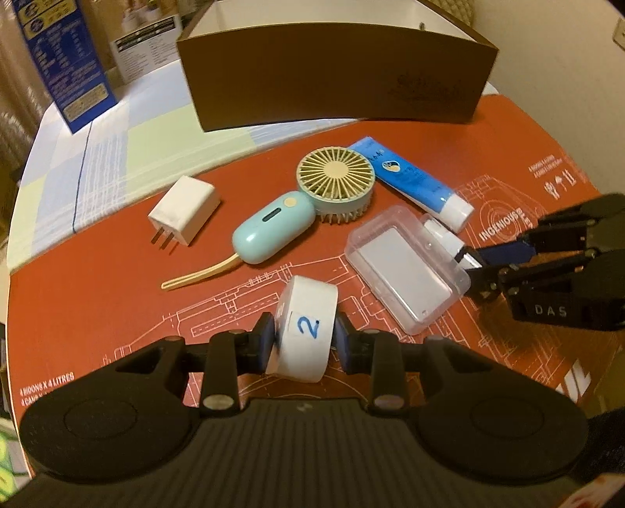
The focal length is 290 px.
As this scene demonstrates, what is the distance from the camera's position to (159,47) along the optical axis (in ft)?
1.23

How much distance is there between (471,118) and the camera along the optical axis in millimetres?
307

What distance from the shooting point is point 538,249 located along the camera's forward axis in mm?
166

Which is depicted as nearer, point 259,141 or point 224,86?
point 224,86

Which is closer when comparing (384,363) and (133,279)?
(384,363)

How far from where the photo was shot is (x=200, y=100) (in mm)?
263

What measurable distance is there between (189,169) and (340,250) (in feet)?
0.57

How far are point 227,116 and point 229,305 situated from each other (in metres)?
0.20

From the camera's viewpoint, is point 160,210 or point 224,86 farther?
point 224,86

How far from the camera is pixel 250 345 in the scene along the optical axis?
10.7cm

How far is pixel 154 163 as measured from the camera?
0.28 meters

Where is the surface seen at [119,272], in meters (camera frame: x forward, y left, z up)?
(0.219, 0.163, -0.021)

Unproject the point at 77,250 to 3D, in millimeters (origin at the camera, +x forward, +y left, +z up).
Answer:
(230, 231, -2)

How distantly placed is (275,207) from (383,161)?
5.02 inches

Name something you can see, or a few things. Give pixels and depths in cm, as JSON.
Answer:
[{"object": "brown box", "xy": [336, 78], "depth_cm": 25.9}]

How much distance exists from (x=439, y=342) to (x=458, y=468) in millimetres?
56

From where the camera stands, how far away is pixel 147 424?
0.155 feet

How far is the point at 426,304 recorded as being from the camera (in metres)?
0.20
